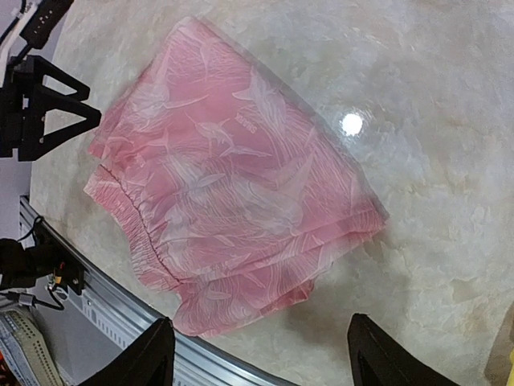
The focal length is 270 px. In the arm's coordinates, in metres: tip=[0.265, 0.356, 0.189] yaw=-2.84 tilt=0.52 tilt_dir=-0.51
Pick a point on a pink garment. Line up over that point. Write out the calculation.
Pink garment: pixel (234, 201)
Spot straight below the gripper: (323, 239)
Offset right in the picture: about -0.079 m
Offset up in the picture: about 0.034 m
Picture right, in the arm's axes = (cos(yaw), sin(yaw)) = (cos(-2.84), sin(-2.84)) = (-0.955, -0.297)
Picture up, in the arm's axes = (-sin(yaw), cos(yaw)) = (0.297, -0.955)
Move = offset right * picture right + offset up * picture up = -0.079 * (-0.955, -0.297) + 0.034 * (0.297, -0.955) = (0.086, -0.009) m
Target = tip + move = (0.265, 0.356) + (0.086, -0.009) = (0.351, 0.347) m
Distance to move = sqrt(0.086^2 + (-0.009)^2) = 0.086 m
Lined up already (within 0.02 m)? 0.086 >= 0.02, so no
